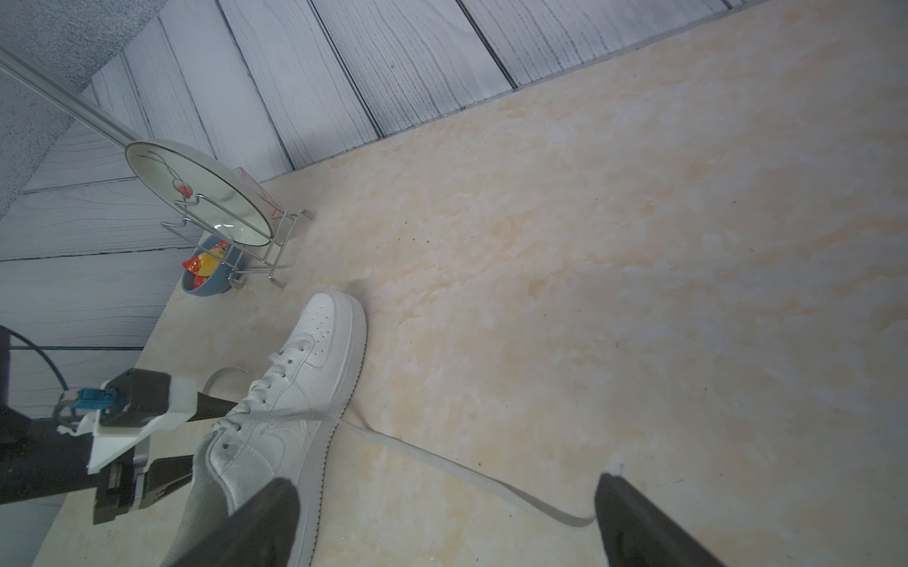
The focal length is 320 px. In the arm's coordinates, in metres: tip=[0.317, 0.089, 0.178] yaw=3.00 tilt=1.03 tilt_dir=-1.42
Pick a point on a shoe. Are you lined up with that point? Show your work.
Shoe: at (250, 451)
Where the gripper would land if it went straight down: (551, 487)
Error right in the picture ≈ -0.217 m
Error up in the picture ≈ 0.023 m
Picture right, in the arm's axes = (cos(yaw), sin(yaw)) = (cos(3.00), sin(3.00)) = (-0.990, 0.141)
Picture up, in the arm's axes = (-sin(yaw), cos(yaw)) = (-0.141, -0.990)
Move = error right * picture right + error up * picture up = -0.217 * (-0.990, 0.141) + 0.023 * (-0.141, -0.990) = (0.212, -0.053) m
Target = tip + move = (0.317, 0.089) + (0.212, -0.053) = (0.529, 0.036) m
Length of the move = sqrt(0.212^2 + (-0.053)^2) = 0.219 m
Lined up (within 0.02 m)? 0.219 >= 0.02, so no
